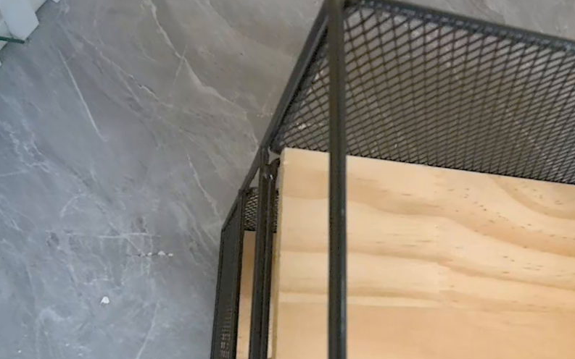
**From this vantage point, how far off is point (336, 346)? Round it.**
In this image, the depth of point (336, 346) is roughly 9 centimeters.

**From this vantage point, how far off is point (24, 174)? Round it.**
In this image, the depth of point (24, 174) is roughly 33 centimeters.

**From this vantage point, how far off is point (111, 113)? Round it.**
In this image, the depth of point (111, 113) is roughly 35 centimeters.

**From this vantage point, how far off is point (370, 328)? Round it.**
In this image, the depth of point (370, 328) is roughly 18 centimeters.

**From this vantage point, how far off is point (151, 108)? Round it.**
In this image, the depth of point (151, 108) is roughly 36 centimeters.

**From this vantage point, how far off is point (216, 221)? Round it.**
In this image, the depth of point (216, 221) is roughly 35 centimeters.

